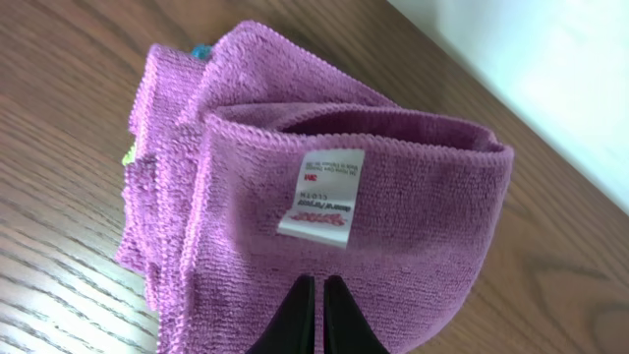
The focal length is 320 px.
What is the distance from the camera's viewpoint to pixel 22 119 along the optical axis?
0.188 meters

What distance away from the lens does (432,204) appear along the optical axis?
113mm

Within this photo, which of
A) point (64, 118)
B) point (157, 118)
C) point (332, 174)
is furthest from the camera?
point (64, 118)

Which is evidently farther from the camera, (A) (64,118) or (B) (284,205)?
(A) (64,118)

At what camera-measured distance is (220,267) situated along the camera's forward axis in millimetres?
115

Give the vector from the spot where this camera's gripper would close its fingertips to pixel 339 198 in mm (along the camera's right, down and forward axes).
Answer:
(8, -27, 8)

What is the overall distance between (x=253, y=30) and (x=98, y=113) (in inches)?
4.87

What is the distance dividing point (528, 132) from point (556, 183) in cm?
5.7

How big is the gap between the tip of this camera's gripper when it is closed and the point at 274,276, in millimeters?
26

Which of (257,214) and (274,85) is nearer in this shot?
(257,214)

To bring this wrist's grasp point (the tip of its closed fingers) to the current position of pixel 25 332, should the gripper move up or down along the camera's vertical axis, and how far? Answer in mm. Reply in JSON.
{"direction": "down", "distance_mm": 59}

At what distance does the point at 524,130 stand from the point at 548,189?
0.061m

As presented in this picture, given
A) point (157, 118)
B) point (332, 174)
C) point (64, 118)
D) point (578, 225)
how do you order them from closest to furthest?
point (332, 174) < point (157, 118) < point (64, 118) < point (578, 225)

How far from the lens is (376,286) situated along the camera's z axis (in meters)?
0.125

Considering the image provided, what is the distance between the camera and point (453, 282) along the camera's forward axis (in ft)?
0.443

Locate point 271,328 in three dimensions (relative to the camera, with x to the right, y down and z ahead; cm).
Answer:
(-0.9, 3.0, 6.3)

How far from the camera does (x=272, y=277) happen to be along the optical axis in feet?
0.382

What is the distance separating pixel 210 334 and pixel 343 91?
117 mm

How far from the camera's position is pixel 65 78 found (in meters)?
0.193

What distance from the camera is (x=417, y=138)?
14.5 centimetres

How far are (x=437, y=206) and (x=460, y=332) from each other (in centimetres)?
21.2

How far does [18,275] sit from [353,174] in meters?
0.217

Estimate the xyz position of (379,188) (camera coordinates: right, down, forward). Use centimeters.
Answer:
(2.1, 0.4, 10.6)

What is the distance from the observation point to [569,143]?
0.297m

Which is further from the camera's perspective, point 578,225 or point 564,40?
point 578,225

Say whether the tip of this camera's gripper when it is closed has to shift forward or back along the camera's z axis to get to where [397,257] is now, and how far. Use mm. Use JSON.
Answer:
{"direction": "forward", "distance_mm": 25}

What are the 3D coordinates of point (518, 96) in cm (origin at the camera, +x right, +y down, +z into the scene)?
(18.0, -7.2, 28.2)
